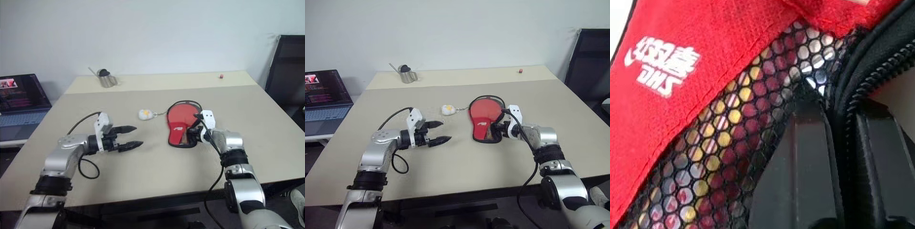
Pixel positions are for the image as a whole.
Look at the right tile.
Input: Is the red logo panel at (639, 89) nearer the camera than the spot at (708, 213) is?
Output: No
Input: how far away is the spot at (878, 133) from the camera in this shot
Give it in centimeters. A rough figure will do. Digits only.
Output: 7
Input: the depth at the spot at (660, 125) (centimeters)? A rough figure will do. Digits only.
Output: 11
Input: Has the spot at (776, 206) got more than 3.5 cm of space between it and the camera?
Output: Yes
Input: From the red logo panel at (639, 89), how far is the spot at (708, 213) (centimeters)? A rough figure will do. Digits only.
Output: 4
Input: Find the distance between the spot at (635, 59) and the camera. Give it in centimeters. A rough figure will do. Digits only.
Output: 12
